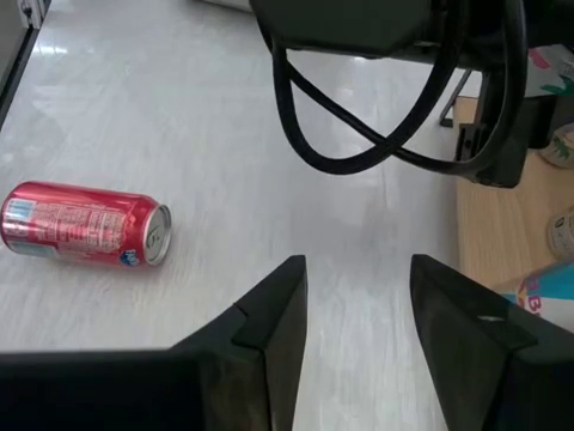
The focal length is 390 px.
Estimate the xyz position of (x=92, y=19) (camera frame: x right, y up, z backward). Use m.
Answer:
(-0.237, 0.240, -0.498)

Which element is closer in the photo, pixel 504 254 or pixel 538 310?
pixel 538 310

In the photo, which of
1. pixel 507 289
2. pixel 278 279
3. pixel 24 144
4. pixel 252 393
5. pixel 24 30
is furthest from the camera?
pixel 24 30

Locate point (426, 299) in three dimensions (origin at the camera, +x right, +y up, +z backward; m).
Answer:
(0.035, -0.021, -0.094)

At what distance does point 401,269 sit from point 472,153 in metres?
0.18

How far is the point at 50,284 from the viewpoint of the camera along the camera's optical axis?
1.237ft

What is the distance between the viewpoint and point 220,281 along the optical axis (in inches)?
14.97

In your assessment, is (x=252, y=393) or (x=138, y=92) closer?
(x=252, y=393)

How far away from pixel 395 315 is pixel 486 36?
260 mm

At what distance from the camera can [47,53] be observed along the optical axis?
0.48 metres

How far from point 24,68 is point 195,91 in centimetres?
19.6

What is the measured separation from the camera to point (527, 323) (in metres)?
0.07

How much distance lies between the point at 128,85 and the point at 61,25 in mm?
128

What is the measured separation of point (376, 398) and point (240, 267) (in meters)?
0.17

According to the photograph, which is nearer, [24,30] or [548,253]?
[548,253]

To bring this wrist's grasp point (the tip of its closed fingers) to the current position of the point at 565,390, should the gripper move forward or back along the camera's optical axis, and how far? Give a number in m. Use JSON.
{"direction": "back", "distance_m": 0.059}

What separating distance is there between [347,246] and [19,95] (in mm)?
397

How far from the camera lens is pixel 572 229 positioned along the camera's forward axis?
0.30 metres

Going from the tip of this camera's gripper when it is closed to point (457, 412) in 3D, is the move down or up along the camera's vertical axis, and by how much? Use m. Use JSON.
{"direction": "down", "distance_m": 0.023}

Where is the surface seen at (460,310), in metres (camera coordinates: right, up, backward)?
(0.035, -0.019, -0.075)

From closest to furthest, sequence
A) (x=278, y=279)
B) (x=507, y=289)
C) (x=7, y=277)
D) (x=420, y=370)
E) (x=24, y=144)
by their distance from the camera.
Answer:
(x=278, y=279), (x=507, y=289), (x=420, y=370), (x=7, y=277), (x=24, y=144)

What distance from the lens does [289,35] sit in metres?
0.13

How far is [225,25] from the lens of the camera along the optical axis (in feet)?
1.62

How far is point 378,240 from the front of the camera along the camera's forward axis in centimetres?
39.1

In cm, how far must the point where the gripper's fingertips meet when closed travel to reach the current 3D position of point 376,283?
28.0

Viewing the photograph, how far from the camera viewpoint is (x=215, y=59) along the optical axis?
1.557 ft

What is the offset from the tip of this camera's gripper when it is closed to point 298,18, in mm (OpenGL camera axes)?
(-17, 83, -19)
